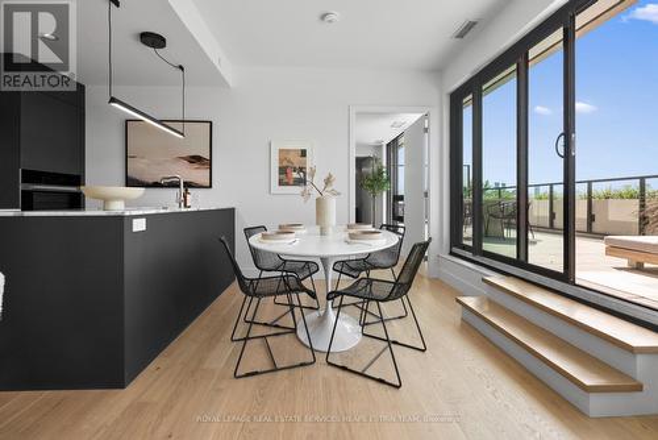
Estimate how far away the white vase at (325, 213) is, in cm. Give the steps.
Edges: (325, 195), (325, 235)
Real size: about 33.4 cm
Size in pixels = 235 - 195 = 40 px
Focal length: about 320 px
Distance from the camera = focal length * real size / size in pixels = 320 * 33.4 / 40 = 267.2 cm
